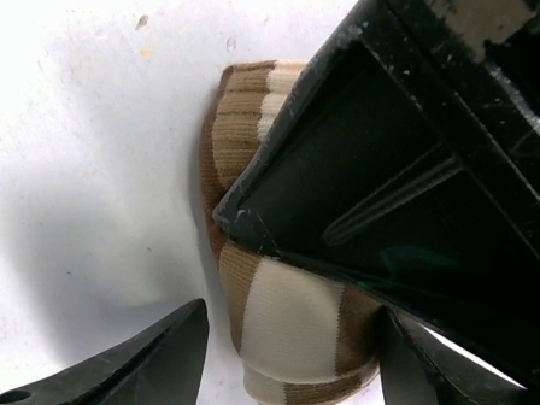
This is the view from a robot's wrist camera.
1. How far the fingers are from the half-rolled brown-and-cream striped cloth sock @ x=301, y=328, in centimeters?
3.3
